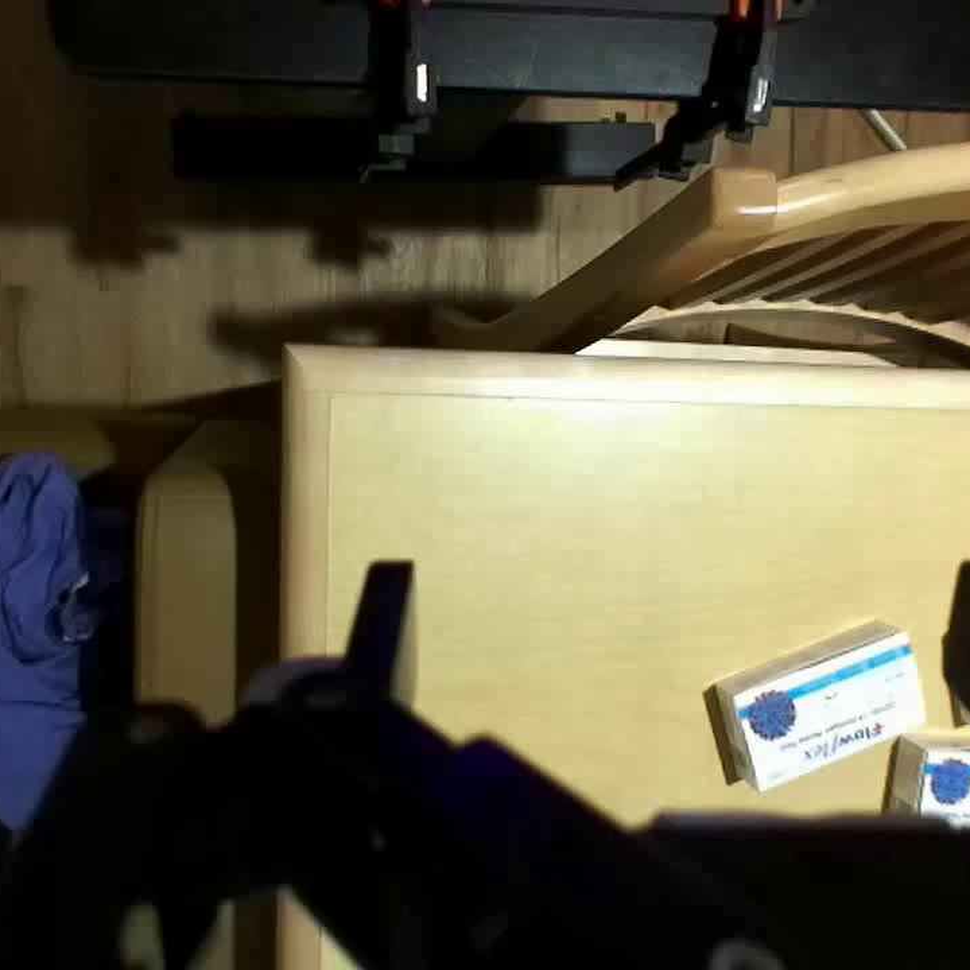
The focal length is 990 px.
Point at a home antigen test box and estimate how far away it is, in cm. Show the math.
Pixel: (825, 702)
Opposite edges: (727, 741), (916, 668)
Size in the image = sqrt((916 - 727)^2 + (741 - 668)^2) = 203 px
Physical size: about 12.7 cm
Depth = focal length * physical size / size in the image = 990 * 12.7 / 203 = 61.9 cm
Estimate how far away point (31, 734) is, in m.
0.674
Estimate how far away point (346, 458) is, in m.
0.549
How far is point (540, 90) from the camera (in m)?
0.585
